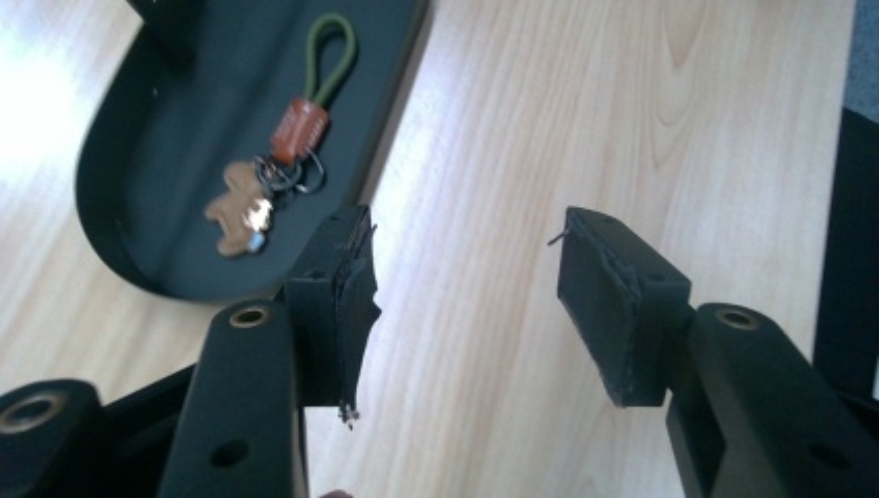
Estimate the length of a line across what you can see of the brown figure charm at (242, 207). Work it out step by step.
Actual span ≈ 3.3 cm
Opposite edges: (211, 219), (264, 199)
Apparent span = √((264 - 211)² + (219 - 199)²) = 57 px
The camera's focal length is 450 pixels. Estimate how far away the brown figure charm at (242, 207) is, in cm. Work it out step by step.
Distance from the camera = focal length · actual span / apparent span = 450 · 3.3 / 57 = 26.1 cm
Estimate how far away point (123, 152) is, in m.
0.268
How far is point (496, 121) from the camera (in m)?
0.279
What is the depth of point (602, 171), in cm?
27.0
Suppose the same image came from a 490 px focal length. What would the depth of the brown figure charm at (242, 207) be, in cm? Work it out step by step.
Distance from the camera = focal length · actual span / apparent span = 490 · 3.3 / 57 = 28.4 cm
